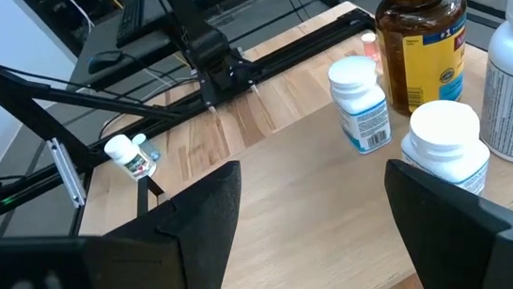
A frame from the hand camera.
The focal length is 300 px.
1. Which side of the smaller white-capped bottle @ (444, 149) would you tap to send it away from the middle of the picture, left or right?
left
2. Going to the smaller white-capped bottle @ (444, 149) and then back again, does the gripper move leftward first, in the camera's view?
no
